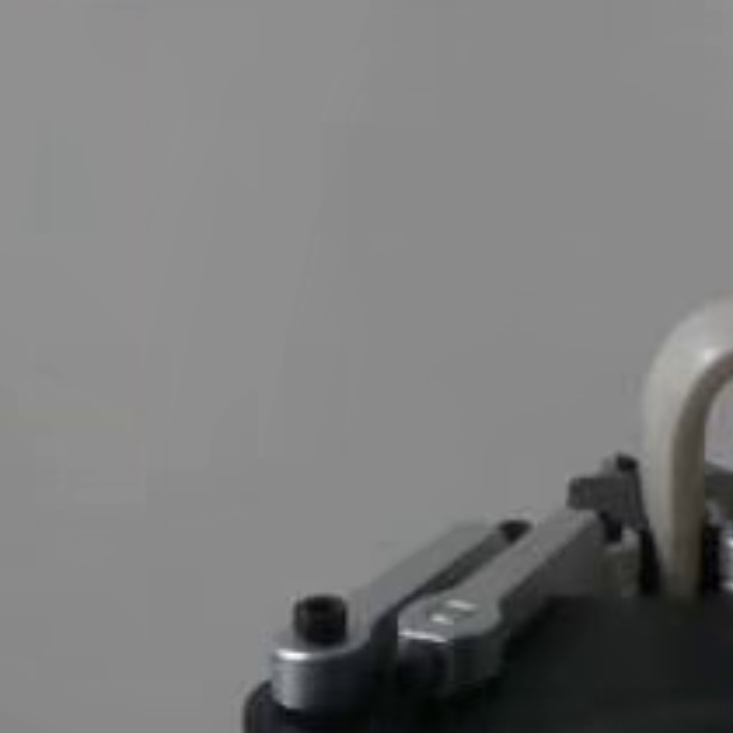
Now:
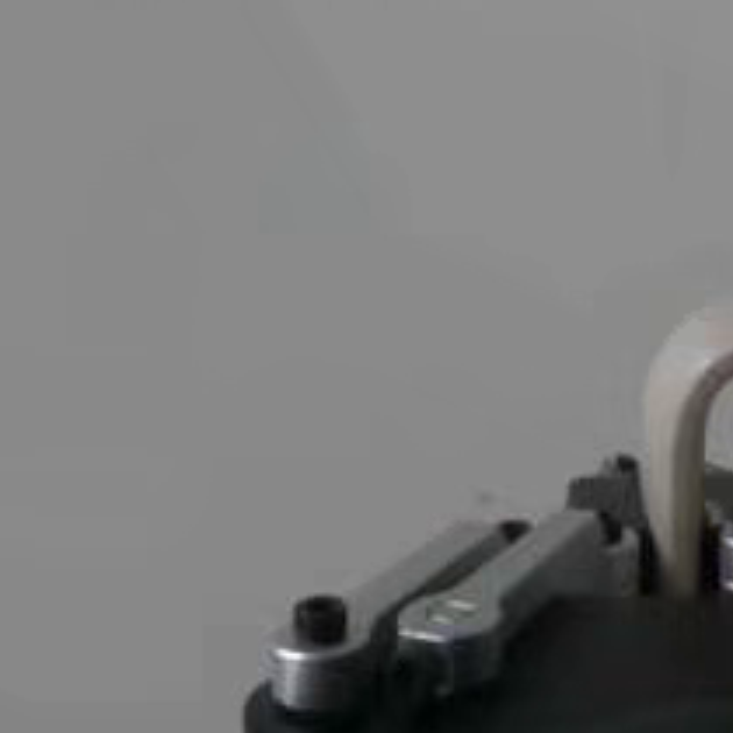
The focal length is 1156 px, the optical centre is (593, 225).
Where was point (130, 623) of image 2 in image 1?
[382, 554]
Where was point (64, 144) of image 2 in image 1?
[393, 114]
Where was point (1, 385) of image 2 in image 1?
[305, 321]
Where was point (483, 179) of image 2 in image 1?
out of view
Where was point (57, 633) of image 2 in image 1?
[317, 554]
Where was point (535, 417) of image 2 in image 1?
out of view
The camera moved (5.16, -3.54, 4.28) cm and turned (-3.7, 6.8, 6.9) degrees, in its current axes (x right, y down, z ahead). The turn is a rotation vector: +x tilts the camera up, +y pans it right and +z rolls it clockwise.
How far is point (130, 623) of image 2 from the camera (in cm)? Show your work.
In image 1: (382, 554)
Lens distortion: small
Without the rotation = (382, 554) rotated by (3.7, -6.8, -6.9) degrees = (279, 514)
Shift in x = 279 - 130 = 149 px
Pixels from centre = 279 - 593 = -314 px
Depth = (focal length * move right - pixels from centre * move ahead) / shift = (1156 * 5.16 - (-314) * 4.28) / 149 = (5964.96 - (-1343.92)) / 149 = 7308.88 / 149 = 49.1 cm
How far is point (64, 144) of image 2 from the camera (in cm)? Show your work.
In image 1: (393, 114)
Lens distortion: small
Without the rotation = (393, 114) rotated by (3.7, -6.8, -6.9) degrees = (229, 68)
Shift in x = 229 - 64 = 165 px
Pixels from centre = 229 - 593 = -364 px
Depth = (focal length * move right - pixels from centre * move ahead) / shift = (1156 * 5.16 - (-364) * 4.28) / 165 = (5964.96 - (-1557.92)) / 165 = 7522.88 / 165 = 45.6 cm
